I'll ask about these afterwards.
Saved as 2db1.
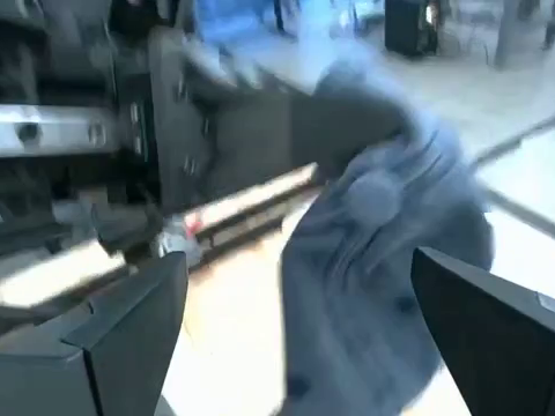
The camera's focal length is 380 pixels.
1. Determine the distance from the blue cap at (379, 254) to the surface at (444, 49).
3748 mm
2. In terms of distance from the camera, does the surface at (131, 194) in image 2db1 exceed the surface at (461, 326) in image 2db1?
yes
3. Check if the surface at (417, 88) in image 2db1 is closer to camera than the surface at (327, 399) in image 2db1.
no
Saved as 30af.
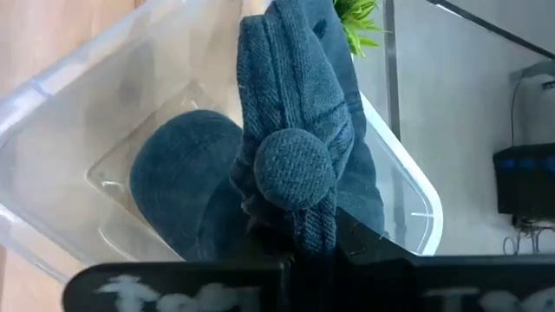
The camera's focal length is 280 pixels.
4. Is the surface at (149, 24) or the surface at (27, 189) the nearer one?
the surface at (27, 189)
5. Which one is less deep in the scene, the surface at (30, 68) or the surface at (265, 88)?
the surface at (265, 88)
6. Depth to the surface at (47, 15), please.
247 mm
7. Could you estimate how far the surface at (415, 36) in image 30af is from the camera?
1823 mm
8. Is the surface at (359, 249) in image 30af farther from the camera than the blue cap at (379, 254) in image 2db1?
no
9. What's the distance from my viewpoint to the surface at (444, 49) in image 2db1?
3303 mm
